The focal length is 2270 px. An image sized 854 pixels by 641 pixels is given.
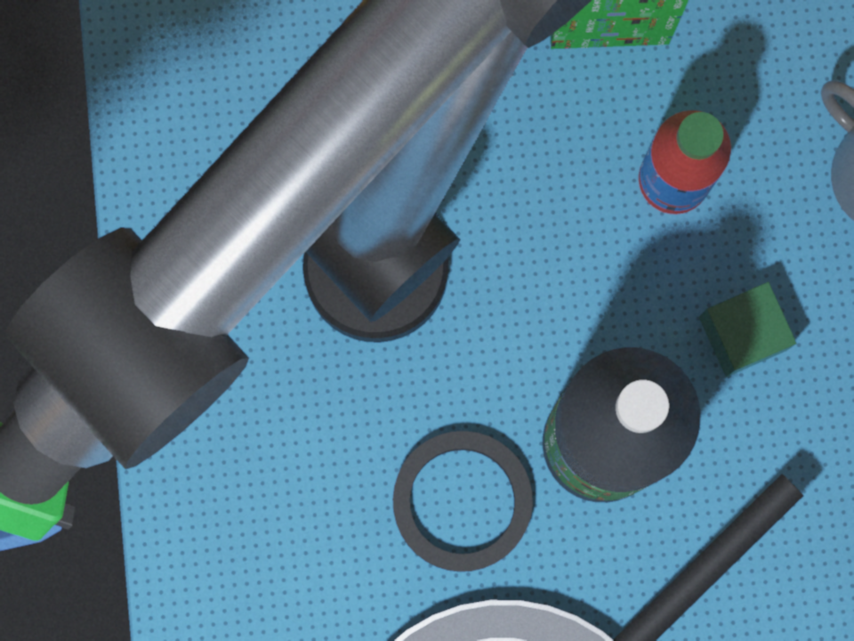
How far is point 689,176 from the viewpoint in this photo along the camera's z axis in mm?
1562

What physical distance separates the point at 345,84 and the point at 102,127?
667mm

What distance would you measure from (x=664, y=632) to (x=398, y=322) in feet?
0.953

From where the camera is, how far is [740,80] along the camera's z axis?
1.695 metres

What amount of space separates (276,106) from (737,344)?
634mm

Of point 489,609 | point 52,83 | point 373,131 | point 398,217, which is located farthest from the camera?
point 52,83

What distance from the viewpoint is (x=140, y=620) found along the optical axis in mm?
1644

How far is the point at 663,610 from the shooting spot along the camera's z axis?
1.595m

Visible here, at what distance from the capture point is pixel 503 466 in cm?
163.5

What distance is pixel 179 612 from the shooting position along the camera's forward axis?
1.645 metres

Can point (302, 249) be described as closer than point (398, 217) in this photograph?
Yes

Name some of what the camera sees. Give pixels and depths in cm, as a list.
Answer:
- bottle (621, 425): 137.1 cm

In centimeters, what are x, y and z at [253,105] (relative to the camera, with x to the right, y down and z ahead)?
(-13.0, -16.0, 169.2)

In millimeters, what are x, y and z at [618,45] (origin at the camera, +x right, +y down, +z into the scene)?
(143, -205, 1695)

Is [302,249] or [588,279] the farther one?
[588,279]

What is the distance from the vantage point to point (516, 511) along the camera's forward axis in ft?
5.351

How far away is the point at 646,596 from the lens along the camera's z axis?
1647mm

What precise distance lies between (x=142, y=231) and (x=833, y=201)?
0.513m
